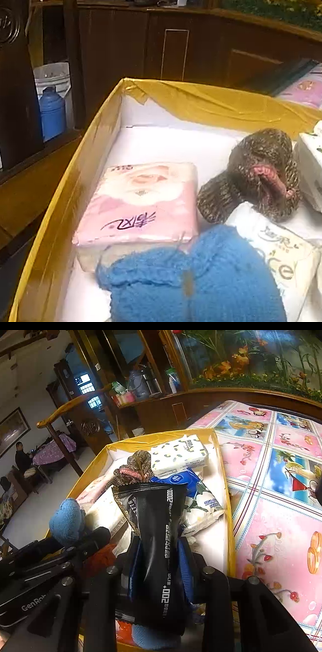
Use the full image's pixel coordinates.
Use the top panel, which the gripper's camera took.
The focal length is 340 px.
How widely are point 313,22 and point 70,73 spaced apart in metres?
0.95

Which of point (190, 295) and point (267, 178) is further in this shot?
point (267, 178)

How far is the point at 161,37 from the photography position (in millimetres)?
1420

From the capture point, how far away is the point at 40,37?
1.85m

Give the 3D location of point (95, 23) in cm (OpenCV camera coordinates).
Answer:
(-33.9, -66.7, 151.1)

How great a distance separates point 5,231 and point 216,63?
3.770 ft

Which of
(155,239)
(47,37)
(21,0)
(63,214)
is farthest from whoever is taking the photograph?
(47,37)

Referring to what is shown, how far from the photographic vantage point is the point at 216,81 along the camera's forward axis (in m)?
1.49

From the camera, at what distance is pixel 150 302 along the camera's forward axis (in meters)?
0.09

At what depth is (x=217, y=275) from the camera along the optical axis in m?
0.08

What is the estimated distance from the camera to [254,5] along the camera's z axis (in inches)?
51.17

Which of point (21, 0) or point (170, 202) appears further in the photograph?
point (21, 0)

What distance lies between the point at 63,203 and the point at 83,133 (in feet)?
2.47

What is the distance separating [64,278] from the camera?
0.504ft

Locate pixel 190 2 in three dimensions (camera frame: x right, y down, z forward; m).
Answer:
(0.092, -0.723, 1.407)

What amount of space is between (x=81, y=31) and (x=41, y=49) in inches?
17.78

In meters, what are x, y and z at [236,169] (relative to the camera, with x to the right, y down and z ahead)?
(0.039, 0.004, 0.174)

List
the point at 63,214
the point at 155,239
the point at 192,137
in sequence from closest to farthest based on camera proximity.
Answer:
the point at 155,239
the point at 63,214
the point at 192,137

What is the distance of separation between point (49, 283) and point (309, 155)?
6.33 inches

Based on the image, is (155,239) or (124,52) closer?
(155,239)

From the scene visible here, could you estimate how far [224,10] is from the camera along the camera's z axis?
4.430 ft

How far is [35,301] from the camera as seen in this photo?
0.389ft

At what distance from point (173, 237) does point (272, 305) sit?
0.07 meters
